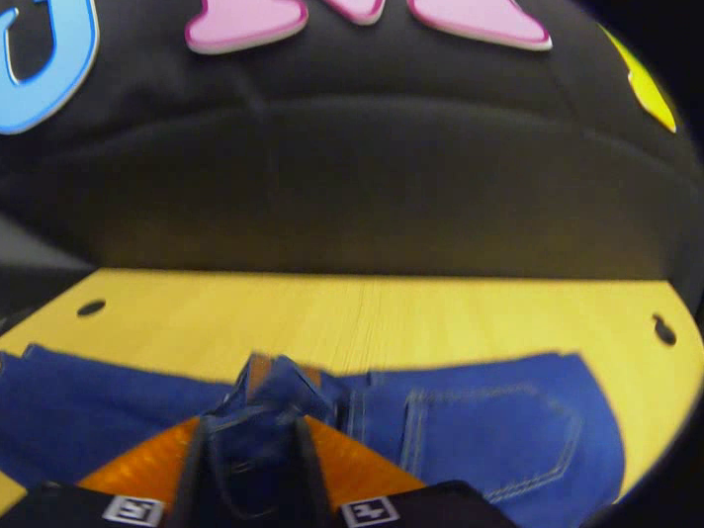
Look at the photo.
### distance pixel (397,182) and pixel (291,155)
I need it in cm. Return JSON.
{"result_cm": 11.6}

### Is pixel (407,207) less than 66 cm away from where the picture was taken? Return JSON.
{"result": true}

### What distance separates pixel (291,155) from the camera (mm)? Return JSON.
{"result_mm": 314}

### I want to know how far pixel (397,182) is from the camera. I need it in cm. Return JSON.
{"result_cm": 32.7}

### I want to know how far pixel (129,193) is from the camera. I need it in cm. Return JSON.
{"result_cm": 34.3}

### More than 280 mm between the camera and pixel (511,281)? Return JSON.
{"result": true}

